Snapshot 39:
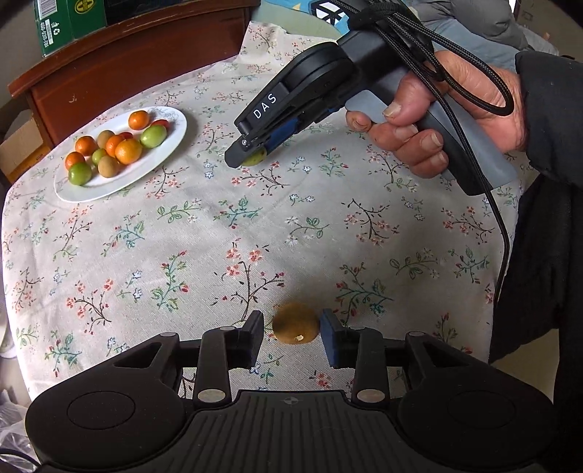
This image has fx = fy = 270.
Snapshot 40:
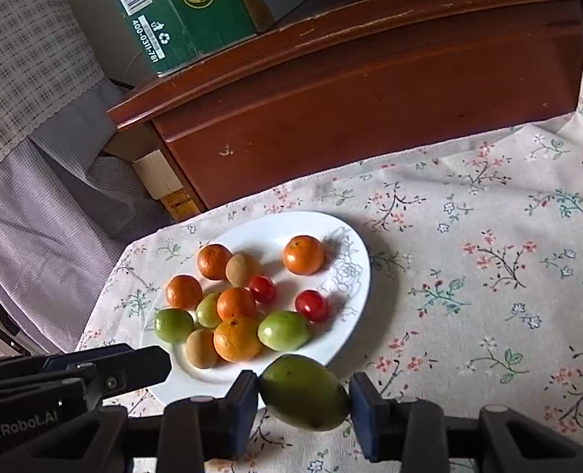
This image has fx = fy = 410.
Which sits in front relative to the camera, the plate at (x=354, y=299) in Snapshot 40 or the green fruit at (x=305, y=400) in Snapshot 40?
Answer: The green fruit.
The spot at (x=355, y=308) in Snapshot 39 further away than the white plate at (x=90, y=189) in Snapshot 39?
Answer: No.
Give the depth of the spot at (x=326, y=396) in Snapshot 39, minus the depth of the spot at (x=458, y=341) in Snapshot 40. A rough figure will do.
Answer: -18 centimetres.
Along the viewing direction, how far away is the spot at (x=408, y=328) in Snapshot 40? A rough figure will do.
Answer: 26 centimetres.
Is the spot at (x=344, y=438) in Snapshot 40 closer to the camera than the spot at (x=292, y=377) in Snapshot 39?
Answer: No.
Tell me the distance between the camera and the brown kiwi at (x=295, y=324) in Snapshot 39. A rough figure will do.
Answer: 14 centimetres.
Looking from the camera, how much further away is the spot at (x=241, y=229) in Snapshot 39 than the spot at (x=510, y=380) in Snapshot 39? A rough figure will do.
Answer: 18 centimetres.
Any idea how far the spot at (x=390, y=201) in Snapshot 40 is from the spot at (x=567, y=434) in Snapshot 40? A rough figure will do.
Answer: 24 centimetres.
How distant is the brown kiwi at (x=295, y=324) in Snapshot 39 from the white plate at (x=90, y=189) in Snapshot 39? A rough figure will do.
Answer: 29 centimetres.
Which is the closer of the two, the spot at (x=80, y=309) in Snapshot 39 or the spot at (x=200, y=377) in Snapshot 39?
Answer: The spot at (x=200, y=377) in Snapshot 39.
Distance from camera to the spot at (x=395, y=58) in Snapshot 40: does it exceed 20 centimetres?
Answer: Yes.
